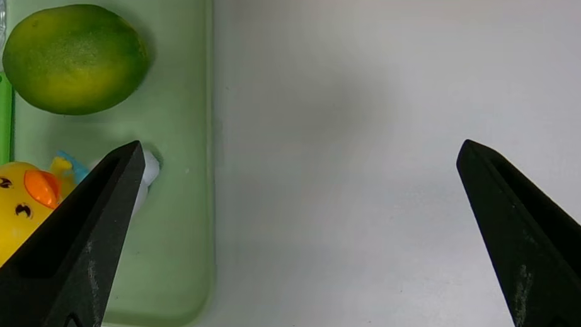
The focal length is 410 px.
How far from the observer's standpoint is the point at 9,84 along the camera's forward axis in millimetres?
286

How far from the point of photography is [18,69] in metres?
0.225

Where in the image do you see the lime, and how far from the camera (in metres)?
(75, 58), 0.225 metres

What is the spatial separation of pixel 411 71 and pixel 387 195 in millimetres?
78

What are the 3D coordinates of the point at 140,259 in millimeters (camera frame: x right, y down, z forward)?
(-106, 67, 279)

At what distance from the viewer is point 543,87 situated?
0.823ft

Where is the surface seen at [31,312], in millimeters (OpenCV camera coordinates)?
(-44, 25, 66)

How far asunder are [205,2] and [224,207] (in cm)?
13.9

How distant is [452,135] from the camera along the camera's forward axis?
25.6cm

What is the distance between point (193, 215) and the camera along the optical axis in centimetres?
27.5

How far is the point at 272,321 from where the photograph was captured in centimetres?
26.7

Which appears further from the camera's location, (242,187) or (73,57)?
(242,187)

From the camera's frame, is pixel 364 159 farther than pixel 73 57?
Yes

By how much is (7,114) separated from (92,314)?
270mm

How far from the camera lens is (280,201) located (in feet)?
0.881

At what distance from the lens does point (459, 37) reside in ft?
0.846

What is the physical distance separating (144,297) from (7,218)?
12.7cm
